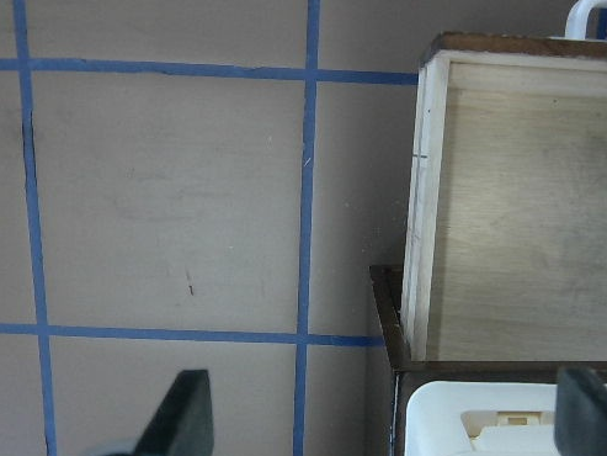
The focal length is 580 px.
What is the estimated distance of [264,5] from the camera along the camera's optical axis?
0.475 metres

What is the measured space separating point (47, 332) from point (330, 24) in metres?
0.375

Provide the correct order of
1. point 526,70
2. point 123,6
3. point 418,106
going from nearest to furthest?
point 526,70, point 418,106, point 123,6

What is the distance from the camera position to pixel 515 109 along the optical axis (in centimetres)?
36.6

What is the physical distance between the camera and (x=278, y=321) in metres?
0.530

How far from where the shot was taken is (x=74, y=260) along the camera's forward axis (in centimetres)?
52.9

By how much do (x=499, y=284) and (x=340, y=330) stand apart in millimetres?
186

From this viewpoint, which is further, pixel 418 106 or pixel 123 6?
pixel 123 6

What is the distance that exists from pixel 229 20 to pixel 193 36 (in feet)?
0.106

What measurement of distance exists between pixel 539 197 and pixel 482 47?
12.3 centimetres

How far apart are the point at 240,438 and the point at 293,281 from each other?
16.6 cm

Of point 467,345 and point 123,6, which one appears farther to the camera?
point 123,6

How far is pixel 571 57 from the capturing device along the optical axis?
297mm

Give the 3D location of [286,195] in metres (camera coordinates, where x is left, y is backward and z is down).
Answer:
(0.015, -0.505, -0.028)

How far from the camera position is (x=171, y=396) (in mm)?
128

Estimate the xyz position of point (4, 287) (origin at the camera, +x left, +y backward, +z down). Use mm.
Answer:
(269, -538, 54)

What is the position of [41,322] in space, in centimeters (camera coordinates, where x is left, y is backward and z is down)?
(23.9, -54.3, 8.6)

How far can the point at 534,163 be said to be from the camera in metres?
0.369

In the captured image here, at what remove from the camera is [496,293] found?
15.03 inches

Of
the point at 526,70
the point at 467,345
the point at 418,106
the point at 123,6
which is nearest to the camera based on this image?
the point at 526,70

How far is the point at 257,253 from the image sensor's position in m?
0.517

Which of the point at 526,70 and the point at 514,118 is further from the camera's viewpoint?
the point at 514,118
